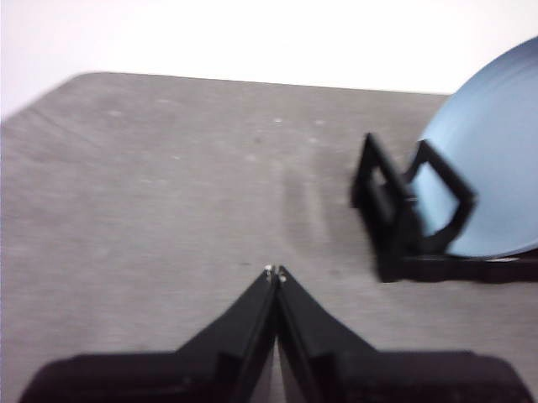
Compared with the jaws, is the blue plate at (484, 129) on the left or the right?
Answer: right
What distance is the blue plate from the camera at? In inches, please.
Answer: 14.1 inches
Tell me the up/down offset of the blue plate relative to the end effector's line of sight in the wrist image. In inches, please.
Answer: up 0.4 inches
